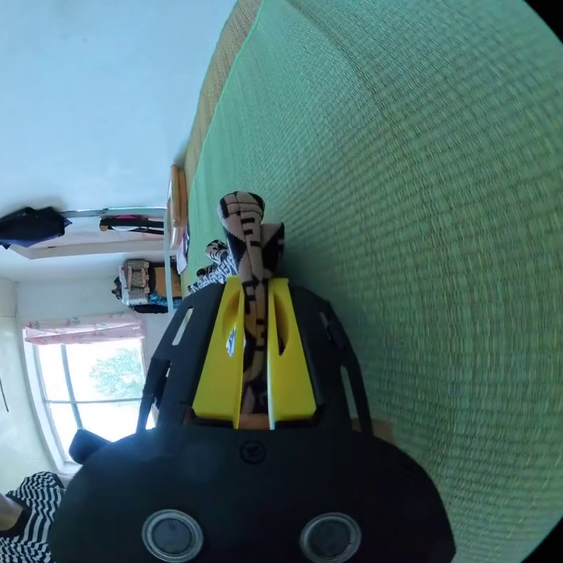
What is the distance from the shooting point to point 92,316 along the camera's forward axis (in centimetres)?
299.8

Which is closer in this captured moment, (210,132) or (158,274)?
(210,132)

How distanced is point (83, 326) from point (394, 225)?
4604 mm

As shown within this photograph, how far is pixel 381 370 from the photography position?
0.163 m

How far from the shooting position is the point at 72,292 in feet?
9.203

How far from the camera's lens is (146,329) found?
351.2 centimetres

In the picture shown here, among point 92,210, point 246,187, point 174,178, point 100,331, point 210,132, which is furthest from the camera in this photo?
point 100,331

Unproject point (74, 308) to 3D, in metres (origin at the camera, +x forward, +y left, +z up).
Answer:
(2.824, 3.742, -0.490)

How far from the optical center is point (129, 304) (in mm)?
2819

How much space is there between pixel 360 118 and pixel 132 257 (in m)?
3.475

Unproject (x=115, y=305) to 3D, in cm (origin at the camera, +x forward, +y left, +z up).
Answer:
(322.5, 298.4, -43.2)

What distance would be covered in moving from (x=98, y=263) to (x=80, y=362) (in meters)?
2.279

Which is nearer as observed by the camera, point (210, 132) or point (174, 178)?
point (210, 132)

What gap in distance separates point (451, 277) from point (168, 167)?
153.3 cm

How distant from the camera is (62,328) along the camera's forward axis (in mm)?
2634

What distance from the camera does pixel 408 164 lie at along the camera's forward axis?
0.425 feet

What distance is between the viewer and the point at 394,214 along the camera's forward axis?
5.82 inches

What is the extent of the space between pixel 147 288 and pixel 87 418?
3.483m

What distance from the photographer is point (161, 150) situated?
1008 millimetres

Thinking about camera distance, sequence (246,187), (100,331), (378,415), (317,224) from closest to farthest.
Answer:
(378,415), (317,224), (246,187), (100,331)

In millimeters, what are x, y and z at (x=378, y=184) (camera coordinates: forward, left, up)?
(156, -78, 76)

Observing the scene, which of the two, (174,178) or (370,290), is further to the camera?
(174,178)

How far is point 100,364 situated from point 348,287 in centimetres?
493.4
